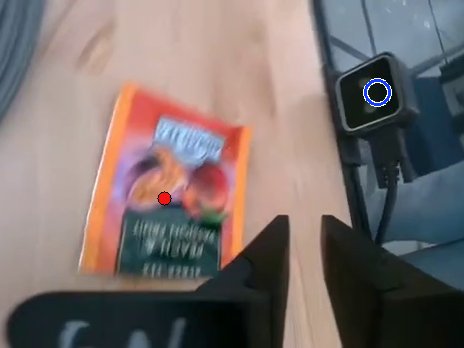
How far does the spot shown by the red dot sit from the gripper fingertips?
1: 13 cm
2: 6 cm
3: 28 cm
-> 2
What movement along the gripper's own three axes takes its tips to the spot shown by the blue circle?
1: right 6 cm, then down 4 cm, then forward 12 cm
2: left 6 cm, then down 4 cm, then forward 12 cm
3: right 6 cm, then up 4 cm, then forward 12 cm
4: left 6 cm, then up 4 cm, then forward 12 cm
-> 3
